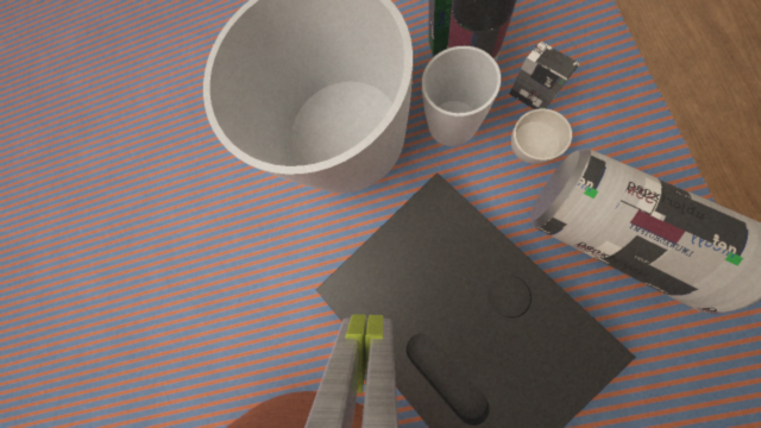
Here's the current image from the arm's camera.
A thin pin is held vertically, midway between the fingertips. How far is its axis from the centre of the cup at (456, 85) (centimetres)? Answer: ~17.4 cm.
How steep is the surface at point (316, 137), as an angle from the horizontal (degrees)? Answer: ~0 degrees.
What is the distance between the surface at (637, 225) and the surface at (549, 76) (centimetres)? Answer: ~12.2 cm.
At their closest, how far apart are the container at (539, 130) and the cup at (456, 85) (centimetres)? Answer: ~2.7 cm.
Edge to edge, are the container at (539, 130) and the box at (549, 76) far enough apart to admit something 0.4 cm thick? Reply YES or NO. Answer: YES.
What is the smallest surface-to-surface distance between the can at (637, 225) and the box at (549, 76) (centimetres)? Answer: ~5.0 cm.
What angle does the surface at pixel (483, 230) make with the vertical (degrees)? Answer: ~90 degrees.
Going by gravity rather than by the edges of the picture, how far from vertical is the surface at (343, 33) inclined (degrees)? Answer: ~7 degrees.
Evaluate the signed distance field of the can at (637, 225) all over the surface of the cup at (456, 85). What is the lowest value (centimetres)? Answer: ~6.8 cm.
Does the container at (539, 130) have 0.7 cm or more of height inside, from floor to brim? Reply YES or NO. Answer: YES.
